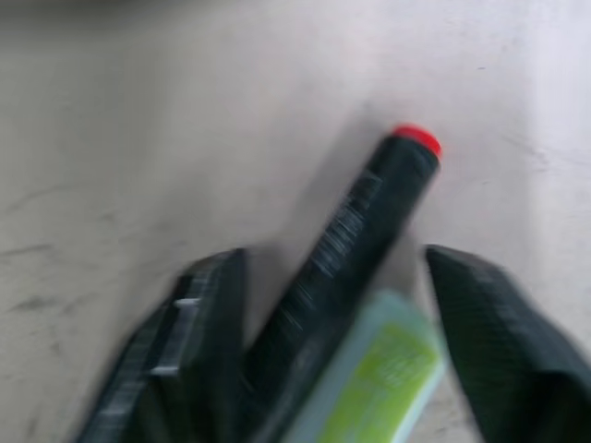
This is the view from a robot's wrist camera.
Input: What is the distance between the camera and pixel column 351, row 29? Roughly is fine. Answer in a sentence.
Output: The camera is 113 mm from pixel column 351, row 29.
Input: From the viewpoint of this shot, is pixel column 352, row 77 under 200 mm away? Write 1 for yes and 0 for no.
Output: 1
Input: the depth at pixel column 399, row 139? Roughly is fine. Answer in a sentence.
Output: The depth is 98 mm.
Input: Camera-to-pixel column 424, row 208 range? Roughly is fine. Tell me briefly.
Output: 110 mm from the camera.
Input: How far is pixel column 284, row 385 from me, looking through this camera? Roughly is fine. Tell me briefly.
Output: Maybe 84 mm.
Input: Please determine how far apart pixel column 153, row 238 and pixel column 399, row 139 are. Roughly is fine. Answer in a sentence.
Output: It comes to 71 mm.
